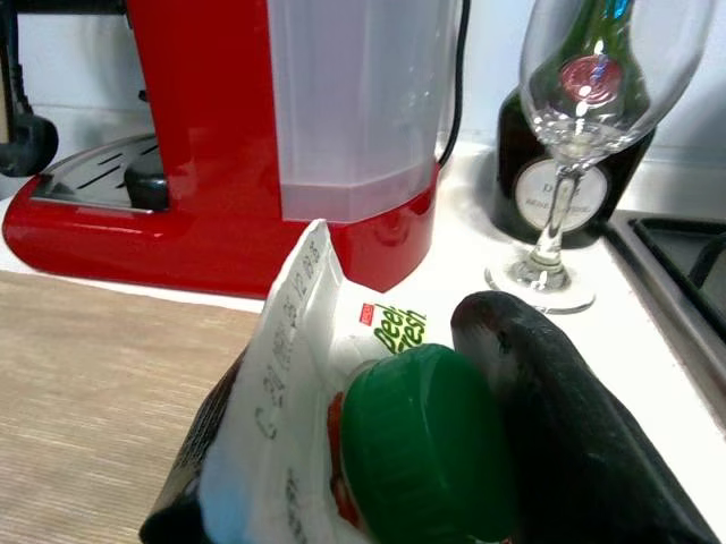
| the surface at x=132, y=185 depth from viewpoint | 0.257 m |
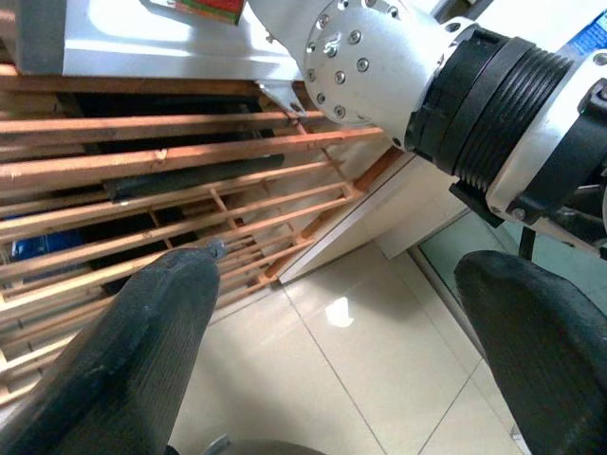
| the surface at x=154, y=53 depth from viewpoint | 0.249 m |
